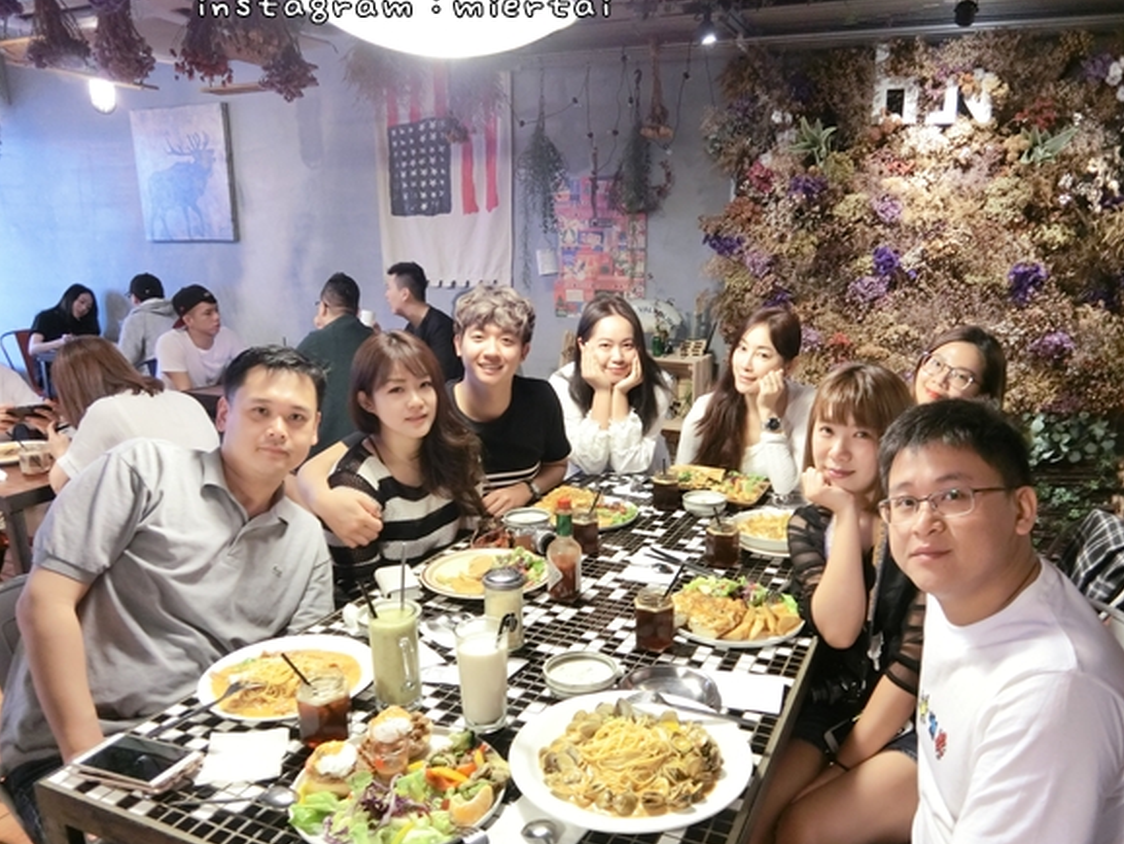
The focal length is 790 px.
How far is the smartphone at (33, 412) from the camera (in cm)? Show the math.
Opposite edges: (7, 413), (53, 410)
Actual size across the view: about 14.4 cm
Size in the image = sqrt((53 - 7)^2 + (413 - 410)^2) = 46 px
Distance = focal length * actual size / size in the image = 790 * 14.4 / 46 = 247.3 cm
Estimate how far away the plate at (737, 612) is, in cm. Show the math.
Opposite edges: (673, 604), (799, 615)
Actual size across the view: about 22.1 cm
Size in the image = sqrt((799 - 673)^2 + (615 - 604)^2) = 126 px
Distance = focal length * actual size / size in the image = 790 * 22.1 / 126 = 138.6 cm
